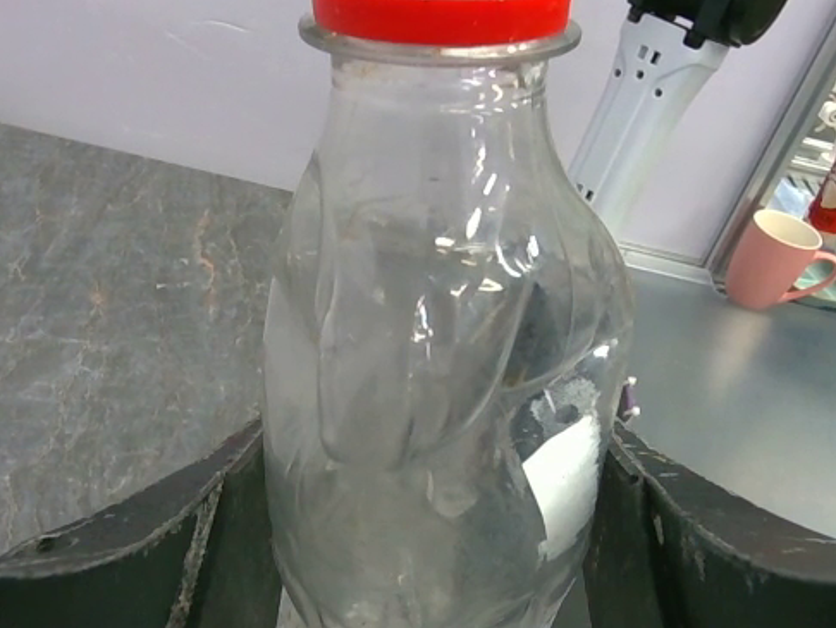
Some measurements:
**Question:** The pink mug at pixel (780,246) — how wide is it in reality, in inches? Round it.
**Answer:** 5 in.

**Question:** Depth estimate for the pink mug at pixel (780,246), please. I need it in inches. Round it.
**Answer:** 31 in.

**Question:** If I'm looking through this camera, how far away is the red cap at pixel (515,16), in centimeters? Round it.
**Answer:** 7 cm.

